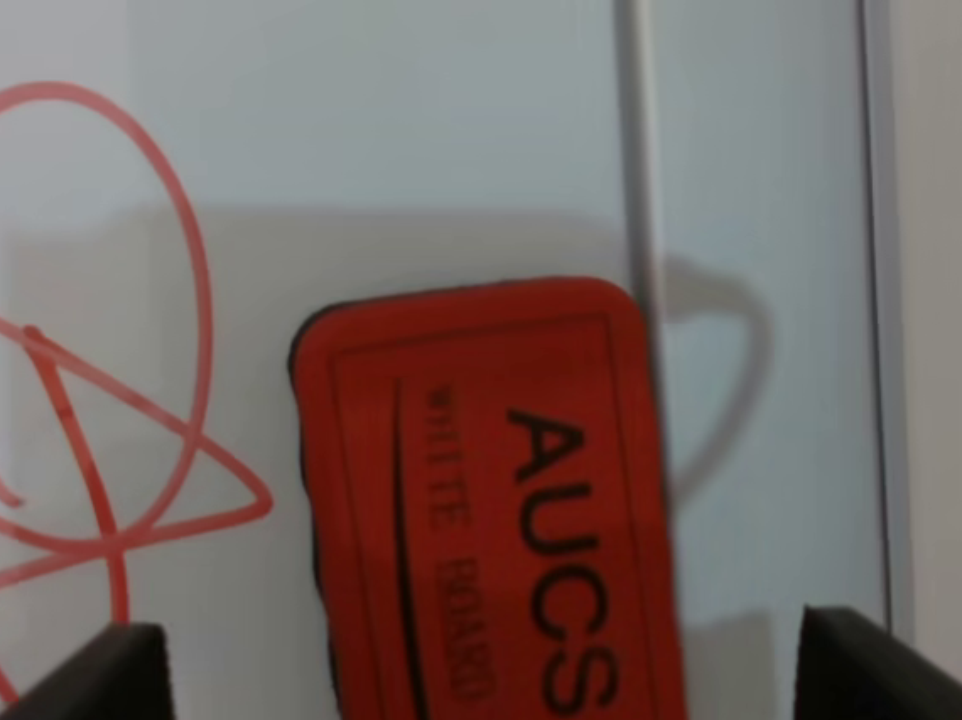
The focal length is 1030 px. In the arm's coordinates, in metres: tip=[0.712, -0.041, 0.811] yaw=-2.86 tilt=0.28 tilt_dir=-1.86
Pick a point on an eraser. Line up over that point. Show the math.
Eraser: at (481, 437)
Going straight down, the gripper lands at: (416, 548)
Gap right in the image ≈ 0.011 m
Gap up in the image ≈ 0.018 m
Image right, in the arm's axes = (cos(yaw), sin(yaw)) = (cos(-2.86), sin(-2.86)) = (-0.961, -0.278)
Image up, in the arm's axes = (-sin(yaw), cos(yaw)) = (0.278, -0.961)
Move = gap right × image right + gap up × image up = 0.011 × (-0.961, -0.278) + 0.018 × (0.278, -0.961) = (-0.006, -0.020) m
Goal = tip + move = (0.712, -0.041) + (-0.006, -0.020) = (0.706, -0.061) m
Length of the move = √((-0.006)² + (-0.020)²) = 0.021 m
Lined up already (within 0.02 m)? 0.021 ≥ 0.02, so no
